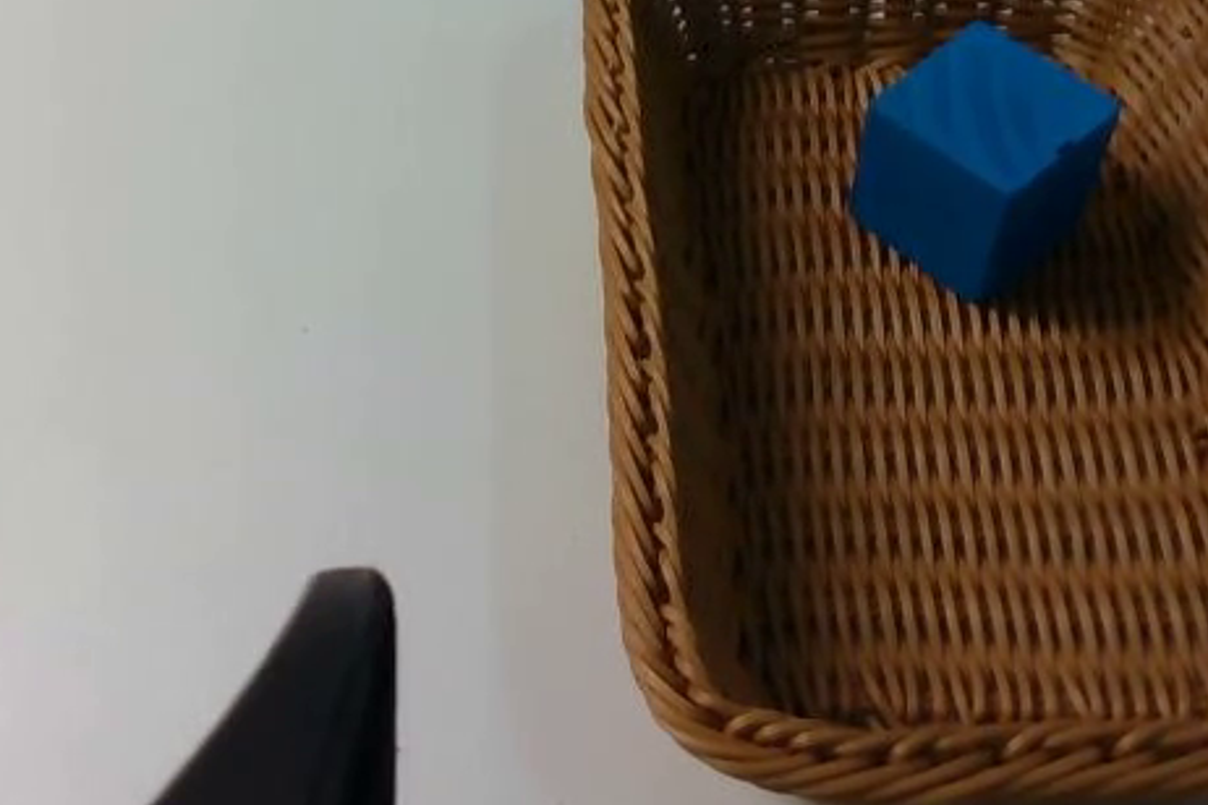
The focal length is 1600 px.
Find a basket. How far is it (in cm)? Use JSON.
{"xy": [947, 552], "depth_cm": 42.8}
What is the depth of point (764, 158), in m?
0.524
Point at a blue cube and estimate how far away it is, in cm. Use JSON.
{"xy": [981, 147], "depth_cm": 44.6}
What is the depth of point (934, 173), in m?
0.453
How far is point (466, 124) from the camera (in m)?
0.554
